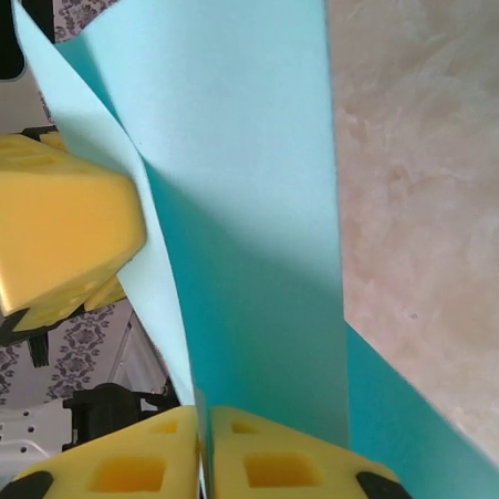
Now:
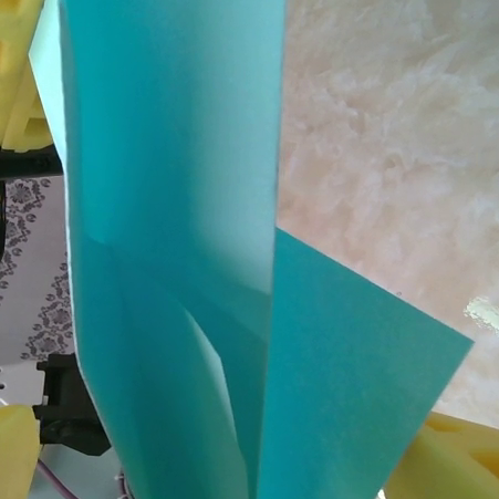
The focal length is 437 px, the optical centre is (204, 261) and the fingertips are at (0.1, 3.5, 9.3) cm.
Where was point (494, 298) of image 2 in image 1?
out of view
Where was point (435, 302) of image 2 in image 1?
[452, 326]
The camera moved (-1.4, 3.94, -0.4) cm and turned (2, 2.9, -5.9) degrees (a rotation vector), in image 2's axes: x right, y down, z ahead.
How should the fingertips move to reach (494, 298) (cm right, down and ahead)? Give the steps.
In image 1: out of view, so can't triangulate
Estimated depth ≈ 25.7 cm
Right of the camera ≈ 17.3 cm
Down from the camera ≈ 2.2 cm
From the fingertips = (right, down, depth) - fingertips = (17.3, 2.2, 25.7) - (0.1, 3.5, 9.3) = (17.2, -1.3, 16.4) cm
Between the fingers? no
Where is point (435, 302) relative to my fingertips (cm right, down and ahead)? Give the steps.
In image 1: (452, 326)
Lens distortion: small
With the camera's turn undone = (452, 326) rotated by (-2, -2.9, 5.9) degrees = (417, 363)
Shift in y = 363 - 302 = 61 px
Pixels from centre = 363 - 261 = 102 px
Depth = (focal length · move down - pixels from centre · move ahead) / shift = (437 · 3.94 - 102 · (-0.4)) / 61 = (1721.78 - (-40.8)) / 61 = 1762.58 / 61 = 28.9 cm
Right of the camera ≈ 15.5 cm
Down from the camera ≈ 2.8 cm
From the fingertips = (right, down, depth) - fingertips = (15.5, 2.8, 28.9) - (0.1, 3.5, 9.3) = (15.4, -0.7, 19.6) cm
Between the fingers? no
